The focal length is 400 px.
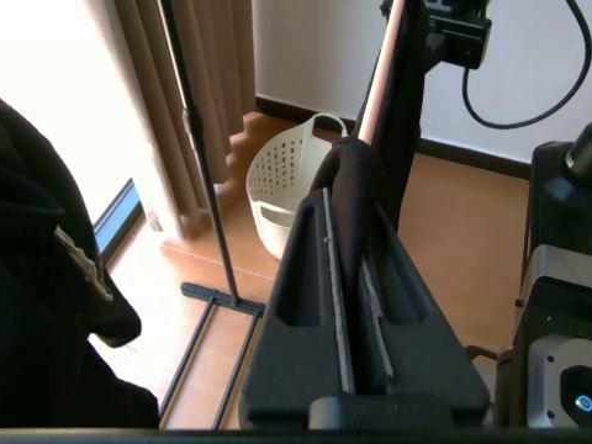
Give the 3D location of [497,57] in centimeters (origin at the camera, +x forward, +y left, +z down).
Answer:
(139.8, -72.1, -59.0)

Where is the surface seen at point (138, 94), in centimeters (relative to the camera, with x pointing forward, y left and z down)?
(100.7, 39.2, -31.9)

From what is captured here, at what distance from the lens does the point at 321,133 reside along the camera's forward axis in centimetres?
158.1

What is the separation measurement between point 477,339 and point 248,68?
4.436 ft

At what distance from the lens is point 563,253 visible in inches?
20.11

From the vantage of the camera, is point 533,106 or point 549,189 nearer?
point 549,189

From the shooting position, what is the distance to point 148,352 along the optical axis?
1.28 meters

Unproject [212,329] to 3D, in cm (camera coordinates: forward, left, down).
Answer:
(131.9, 27.2, 35.3)

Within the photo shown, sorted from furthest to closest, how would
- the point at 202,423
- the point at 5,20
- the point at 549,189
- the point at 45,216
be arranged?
the point at 202,423, the point at 5,20, the point at 549,189, the point at 45,216

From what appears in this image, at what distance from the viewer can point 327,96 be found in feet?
5.83

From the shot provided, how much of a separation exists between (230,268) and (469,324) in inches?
32.44

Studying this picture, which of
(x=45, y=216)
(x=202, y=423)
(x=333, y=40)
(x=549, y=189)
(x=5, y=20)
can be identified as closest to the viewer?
(x=45, y=216)

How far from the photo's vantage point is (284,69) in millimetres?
1747

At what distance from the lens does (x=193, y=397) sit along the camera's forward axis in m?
1.20

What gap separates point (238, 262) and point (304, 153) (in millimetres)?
465

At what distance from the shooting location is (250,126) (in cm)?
190.3

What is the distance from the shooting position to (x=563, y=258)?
50.6 centimetres

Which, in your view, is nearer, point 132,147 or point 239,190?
point 132,147

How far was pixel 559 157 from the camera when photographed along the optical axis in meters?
0.60

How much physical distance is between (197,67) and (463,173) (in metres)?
1.20

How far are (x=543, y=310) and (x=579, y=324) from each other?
4.3 centimetres

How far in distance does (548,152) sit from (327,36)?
1.18 meters
